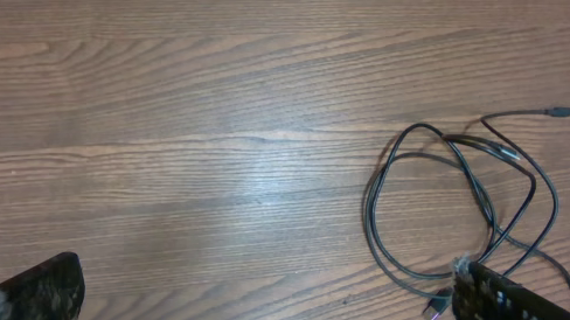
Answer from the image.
distance the point at (148, 188) and the point at (207, 138)
Measure in inches. Format: JSON Answer: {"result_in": 3.3}
Let me check the distance from the point at (333, 65) to the point at (233, 216). Measure in inches. Format: JSON Answer: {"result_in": 8.7}
Quick one: depth of the point at (233, 216)? Measure in inches. Format: JSON Answer: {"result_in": 16.7}
What's the distance to the point at (408, 292) from the camera position? Measure in inches. Format: JSON Answer: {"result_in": 17.4}
What distance separates the point at (148, 188) from the camera? Measure in inches. Format: JSON Answer: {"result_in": 16.2}
Is distance camera to the point at (213, 192) smaller than 9 in? Format: JSON Answer: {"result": false}
For this image, determine the depth of the point at (333, 65). Measure in inches. Format: JSON Answer: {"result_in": 18.5}
